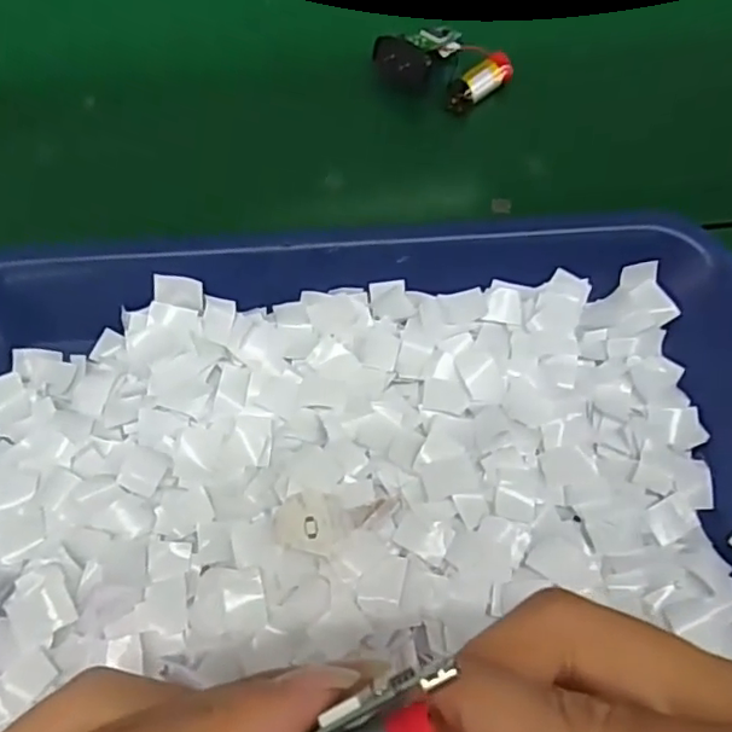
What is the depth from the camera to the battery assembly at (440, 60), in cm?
35.1
